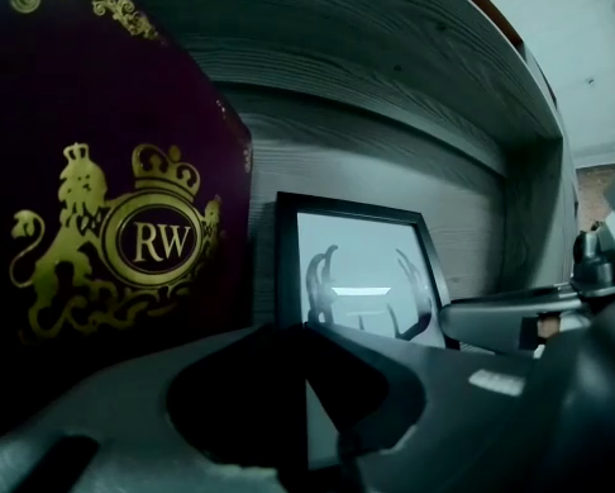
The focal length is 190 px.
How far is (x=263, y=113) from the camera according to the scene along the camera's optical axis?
0.142m

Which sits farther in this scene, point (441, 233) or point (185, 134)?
point (441, 233)

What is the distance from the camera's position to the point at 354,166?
0.566 ft

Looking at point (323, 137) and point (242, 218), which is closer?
point (242, 218)

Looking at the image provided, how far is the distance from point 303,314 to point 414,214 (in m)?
0.127

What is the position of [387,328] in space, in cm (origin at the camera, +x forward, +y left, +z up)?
(13.1, -5.9, -6.0)

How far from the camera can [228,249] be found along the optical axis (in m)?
0.109

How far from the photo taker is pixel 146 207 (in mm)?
49

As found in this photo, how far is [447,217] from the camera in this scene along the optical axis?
217 millimetres

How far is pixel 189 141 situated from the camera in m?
0.063

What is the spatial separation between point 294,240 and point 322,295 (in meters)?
0.041

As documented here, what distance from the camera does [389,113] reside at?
16.6cm

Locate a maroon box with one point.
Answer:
[65,228]

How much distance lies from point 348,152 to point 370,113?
0.167 ft

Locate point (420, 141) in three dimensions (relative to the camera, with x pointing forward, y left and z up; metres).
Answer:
(0.195, -0.138, 0.122)

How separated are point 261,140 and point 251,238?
0.280ft

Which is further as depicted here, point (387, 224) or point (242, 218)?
point (387, 224)

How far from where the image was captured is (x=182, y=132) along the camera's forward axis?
0.058 metres
